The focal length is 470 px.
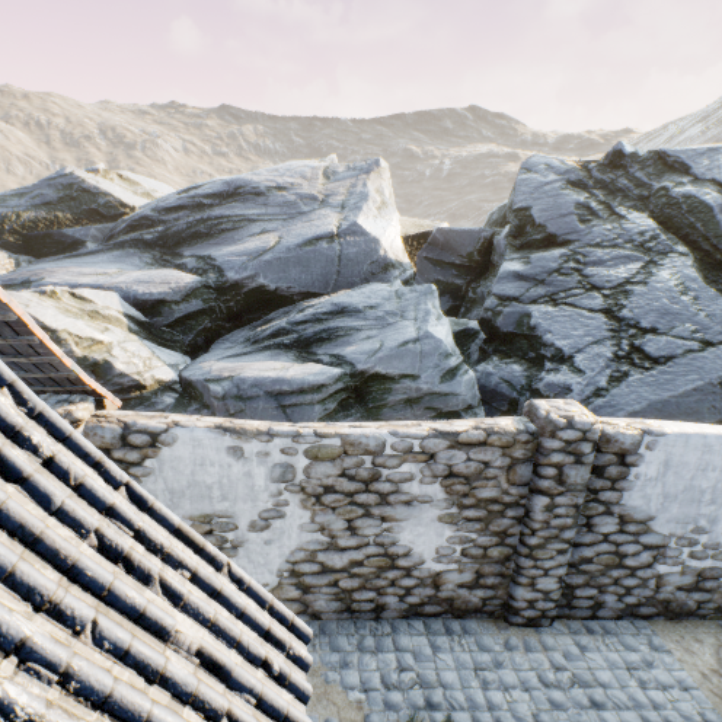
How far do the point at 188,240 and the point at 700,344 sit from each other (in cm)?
1596

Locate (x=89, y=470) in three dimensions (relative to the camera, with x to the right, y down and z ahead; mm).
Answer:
(-1473, 594, 2420)

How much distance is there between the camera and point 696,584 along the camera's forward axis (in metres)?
7.02

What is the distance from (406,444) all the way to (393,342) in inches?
177

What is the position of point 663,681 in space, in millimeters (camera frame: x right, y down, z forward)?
(3791, 4059, 6267)

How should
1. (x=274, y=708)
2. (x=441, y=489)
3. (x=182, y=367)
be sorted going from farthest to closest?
1. (x=182, y=367)
2. (x=441, y=489)
3. (x=274, y=708)

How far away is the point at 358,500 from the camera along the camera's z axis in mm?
6062

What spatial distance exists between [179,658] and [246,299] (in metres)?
12.5

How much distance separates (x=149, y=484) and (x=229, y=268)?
9032mm

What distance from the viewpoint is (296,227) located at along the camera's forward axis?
15.6 m

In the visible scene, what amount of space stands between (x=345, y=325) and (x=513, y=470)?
6159 mm

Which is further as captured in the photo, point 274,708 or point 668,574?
point 668,574

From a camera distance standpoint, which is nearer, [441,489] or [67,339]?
[441,489]

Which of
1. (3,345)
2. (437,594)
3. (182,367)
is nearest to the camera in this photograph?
(3,345)

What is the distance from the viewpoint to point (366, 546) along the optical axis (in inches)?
249

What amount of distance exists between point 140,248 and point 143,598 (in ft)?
59.7

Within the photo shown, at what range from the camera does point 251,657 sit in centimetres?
252

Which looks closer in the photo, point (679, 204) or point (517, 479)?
point (517, 479)

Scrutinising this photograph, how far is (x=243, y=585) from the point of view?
283 centimetres

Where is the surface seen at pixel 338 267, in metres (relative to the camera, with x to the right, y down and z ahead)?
(-0.74, -2.89, 14.27)

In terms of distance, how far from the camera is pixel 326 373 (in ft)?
30.3

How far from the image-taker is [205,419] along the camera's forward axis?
5737 mm

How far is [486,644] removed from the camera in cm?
654
